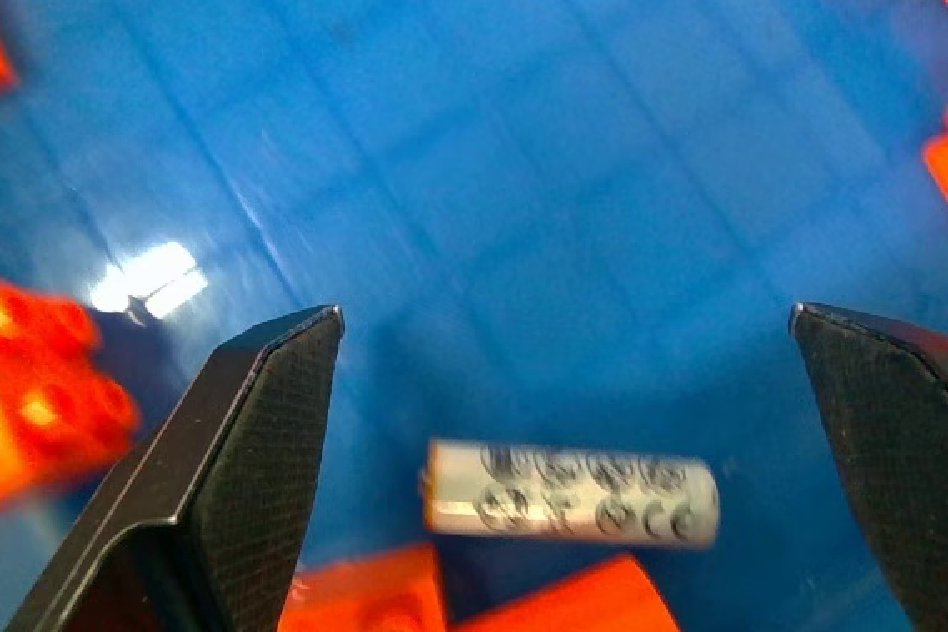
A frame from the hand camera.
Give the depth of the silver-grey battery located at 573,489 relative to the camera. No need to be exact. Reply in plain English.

In this image, the depth of the silver-grey battery located at 573,489 is roughly 11 centimeters.

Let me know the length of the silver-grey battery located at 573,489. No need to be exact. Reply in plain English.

The overall length of the silver-grey battery located at 573,489 works out to 5 centimeters.

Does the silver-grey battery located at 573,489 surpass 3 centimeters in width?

no

